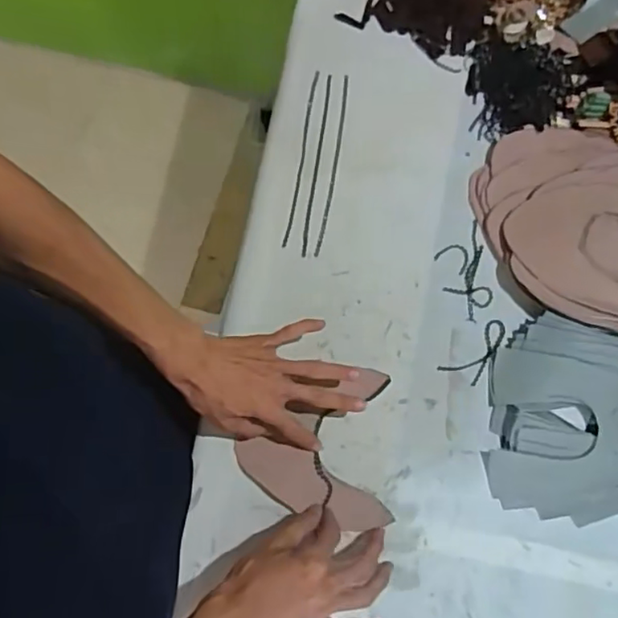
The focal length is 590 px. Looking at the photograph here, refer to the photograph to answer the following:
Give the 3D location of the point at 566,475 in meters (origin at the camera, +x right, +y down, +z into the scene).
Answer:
(0.261, 0.168, 0.593)

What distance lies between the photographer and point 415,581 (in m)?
0.600

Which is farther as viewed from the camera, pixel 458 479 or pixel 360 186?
pixel 360 186

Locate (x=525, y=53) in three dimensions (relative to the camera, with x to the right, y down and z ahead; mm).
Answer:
(267, -315, 726)

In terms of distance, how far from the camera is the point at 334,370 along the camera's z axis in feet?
1.943

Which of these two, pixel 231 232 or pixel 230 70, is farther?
pixel 230 70

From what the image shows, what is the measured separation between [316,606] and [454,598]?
0.168 metres

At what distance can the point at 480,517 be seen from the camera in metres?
0.614

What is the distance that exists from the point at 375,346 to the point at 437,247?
14.0 cm

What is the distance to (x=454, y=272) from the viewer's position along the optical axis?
0.678 metres

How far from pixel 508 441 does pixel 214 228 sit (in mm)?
1065

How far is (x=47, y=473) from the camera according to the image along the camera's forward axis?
1.098ft

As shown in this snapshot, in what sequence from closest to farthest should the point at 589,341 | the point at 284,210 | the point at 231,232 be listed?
the point at 589,341 < the point at 284,210 < the point at 231,232

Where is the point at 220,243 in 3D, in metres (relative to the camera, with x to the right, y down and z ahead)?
(-0.224, -0.167, 1.498)

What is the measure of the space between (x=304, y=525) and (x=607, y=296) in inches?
15.79

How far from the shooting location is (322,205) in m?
0.702

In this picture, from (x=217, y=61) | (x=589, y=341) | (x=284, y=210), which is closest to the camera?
(x=589, y=341)

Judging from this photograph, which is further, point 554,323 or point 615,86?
point 615,86

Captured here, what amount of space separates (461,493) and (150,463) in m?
0.327

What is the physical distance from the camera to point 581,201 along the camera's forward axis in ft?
2.207

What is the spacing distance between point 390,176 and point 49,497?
52.7cm

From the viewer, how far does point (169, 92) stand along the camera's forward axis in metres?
1.652

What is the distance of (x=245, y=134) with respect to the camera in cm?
158.1
